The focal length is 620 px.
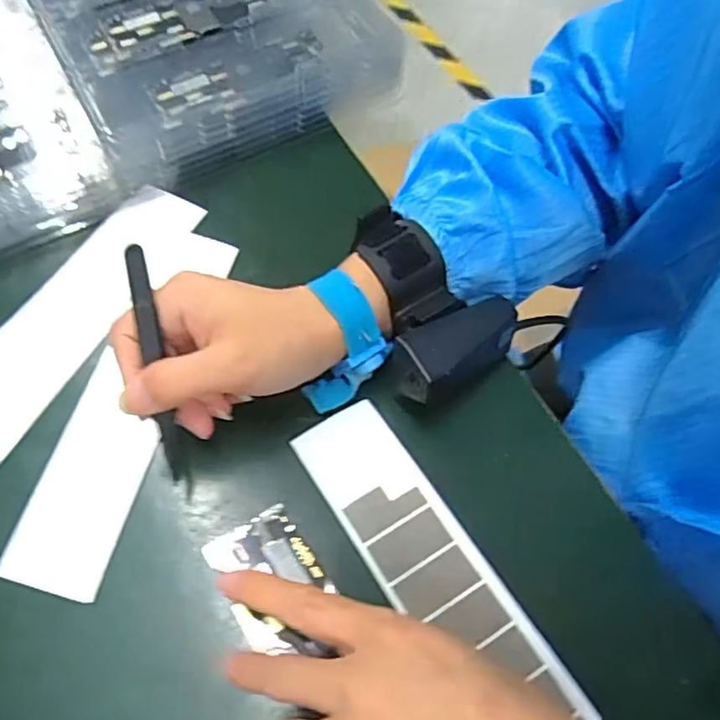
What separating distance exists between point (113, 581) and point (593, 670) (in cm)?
22.7

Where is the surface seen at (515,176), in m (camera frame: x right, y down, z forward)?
(0.076, -0.091, 0.323)

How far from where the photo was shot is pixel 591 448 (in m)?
0.376

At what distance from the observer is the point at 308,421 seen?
33.3cm

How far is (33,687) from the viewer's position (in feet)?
0.848

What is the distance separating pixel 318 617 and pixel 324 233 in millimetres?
252

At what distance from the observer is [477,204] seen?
12.72 inches

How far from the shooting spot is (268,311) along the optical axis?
0.962 ft

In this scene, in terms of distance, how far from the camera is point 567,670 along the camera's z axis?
11.07 inches

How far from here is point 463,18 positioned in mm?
1614

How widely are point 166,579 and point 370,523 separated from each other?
105 millimetres

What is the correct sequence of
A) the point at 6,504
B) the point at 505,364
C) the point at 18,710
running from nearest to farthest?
the point at 18,710 → the point at 6,504 → the point at 505,364

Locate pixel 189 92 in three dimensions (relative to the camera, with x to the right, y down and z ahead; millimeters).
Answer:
(-114, -176, 408)

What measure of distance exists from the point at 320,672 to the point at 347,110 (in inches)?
13.77

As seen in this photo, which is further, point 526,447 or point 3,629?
point 526,447

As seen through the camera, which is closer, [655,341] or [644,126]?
[644,126]

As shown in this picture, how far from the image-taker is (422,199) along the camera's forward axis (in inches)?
13.25

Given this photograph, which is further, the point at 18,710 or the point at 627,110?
the point at 627,110

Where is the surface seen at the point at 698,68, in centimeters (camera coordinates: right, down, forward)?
(13.3, -11.5, 26.4)

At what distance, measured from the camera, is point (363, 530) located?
307mm

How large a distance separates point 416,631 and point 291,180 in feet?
0.979

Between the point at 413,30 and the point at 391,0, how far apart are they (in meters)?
0.099

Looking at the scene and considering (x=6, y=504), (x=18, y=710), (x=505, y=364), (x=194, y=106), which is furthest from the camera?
(x=194, y=106)
